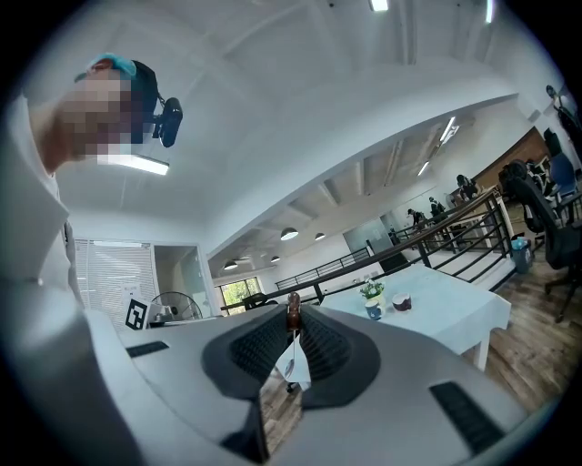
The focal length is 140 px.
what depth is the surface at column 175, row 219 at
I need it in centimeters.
248.5 cm or so.
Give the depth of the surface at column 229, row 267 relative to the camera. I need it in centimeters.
Estimated at 494.7 cm.
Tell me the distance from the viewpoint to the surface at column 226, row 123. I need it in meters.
Its depth is about 1.914 m.
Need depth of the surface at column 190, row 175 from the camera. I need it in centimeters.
Roughly 247.0 cm.
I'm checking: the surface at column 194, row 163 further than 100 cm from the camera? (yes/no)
yes
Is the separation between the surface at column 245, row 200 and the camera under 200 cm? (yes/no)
no
